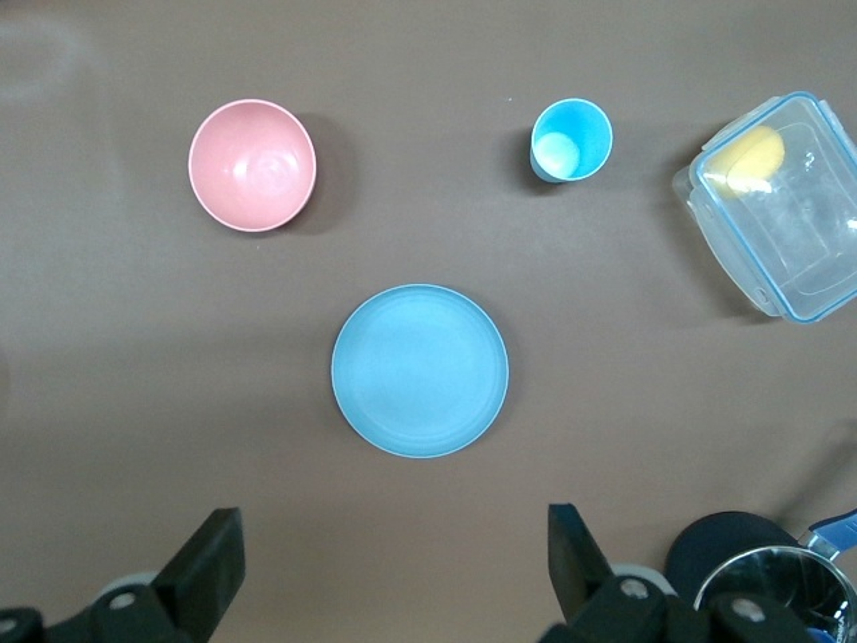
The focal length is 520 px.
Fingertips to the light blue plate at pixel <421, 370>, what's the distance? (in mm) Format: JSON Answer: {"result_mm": 432}
